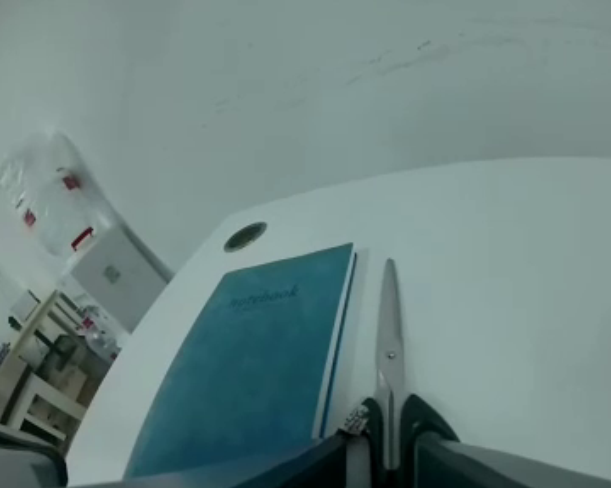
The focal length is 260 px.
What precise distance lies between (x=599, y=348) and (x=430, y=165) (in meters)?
0.499

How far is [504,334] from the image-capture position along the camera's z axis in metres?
0.105

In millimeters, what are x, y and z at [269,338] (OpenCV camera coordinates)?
(-26, 62, 168)

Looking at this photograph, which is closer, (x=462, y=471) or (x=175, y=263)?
(x=462, y=471)

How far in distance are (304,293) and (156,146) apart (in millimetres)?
787

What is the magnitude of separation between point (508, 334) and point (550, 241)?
0.103 metres

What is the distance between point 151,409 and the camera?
164mm

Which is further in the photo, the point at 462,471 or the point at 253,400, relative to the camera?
the point at 253,400

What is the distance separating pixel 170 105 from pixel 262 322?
0.718 metres

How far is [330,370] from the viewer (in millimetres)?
128

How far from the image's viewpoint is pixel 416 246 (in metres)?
0.203

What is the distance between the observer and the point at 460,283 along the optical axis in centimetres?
15.0

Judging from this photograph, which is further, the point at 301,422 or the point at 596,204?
the point at 596,204

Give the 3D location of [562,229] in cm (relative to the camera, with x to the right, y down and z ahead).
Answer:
(20.3, -2.6, 14.7)

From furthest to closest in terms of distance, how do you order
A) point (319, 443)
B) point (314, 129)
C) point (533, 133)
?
point (314, 129) > point (533, 133) > point (319, 443)

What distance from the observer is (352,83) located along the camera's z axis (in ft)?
1.616

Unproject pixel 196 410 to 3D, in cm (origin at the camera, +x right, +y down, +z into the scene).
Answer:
(-7.6, 10.1, 14.3)

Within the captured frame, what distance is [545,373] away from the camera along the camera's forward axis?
77 millimetres

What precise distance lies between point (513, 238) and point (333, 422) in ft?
0.623

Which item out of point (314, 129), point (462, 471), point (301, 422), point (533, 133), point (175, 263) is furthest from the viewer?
point (175, 263)

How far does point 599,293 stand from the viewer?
3.56 inches

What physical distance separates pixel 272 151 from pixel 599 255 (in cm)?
63.6

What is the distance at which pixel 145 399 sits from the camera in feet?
0.641
